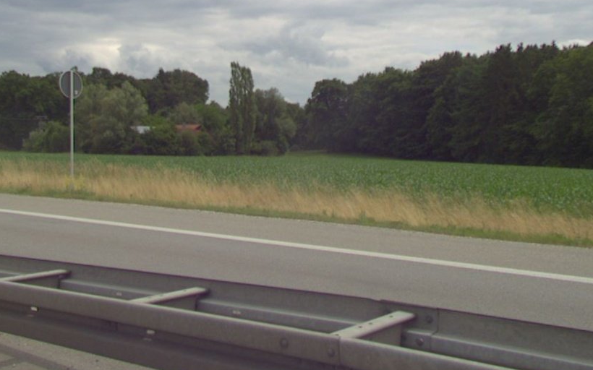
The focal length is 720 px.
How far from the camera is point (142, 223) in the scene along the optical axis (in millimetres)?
12734

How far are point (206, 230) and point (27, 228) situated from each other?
3.01 meters

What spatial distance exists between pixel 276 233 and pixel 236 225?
59.3 inches

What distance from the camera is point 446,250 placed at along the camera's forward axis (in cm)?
1008

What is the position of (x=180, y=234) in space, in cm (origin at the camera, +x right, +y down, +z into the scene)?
(-185, 76, 1134)

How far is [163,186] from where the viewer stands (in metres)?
34.2

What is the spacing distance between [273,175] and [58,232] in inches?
1669

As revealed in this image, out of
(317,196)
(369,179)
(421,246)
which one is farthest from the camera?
(369,179)

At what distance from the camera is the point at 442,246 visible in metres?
10.5

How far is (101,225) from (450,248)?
5.95 metres

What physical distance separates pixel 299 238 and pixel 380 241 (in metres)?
1.21

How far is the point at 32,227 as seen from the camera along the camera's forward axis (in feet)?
39.5

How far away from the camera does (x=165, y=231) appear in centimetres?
1172

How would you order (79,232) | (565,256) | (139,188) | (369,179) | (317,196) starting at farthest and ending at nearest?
(369,179) → (139,188) → (317,196) → (79,232) → (565,256)

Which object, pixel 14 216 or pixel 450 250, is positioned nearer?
pixel 450 250

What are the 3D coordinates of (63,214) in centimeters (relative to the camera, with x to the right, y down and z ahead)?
(-477, 59, 1443)

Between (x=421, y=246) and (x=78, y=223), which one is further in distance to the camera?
(x=78, y=223)

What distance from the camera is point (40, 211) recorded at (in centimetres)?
1495

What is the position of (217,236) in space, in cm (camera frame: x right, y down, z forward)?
(-123, 77, 1109)

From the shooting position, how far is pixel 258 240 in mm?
11098

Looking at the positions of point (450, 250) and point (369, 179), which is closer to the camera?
point (450, 250)

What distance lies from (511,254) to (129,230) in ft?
19.1

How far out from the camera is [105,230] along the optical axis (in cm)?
1205
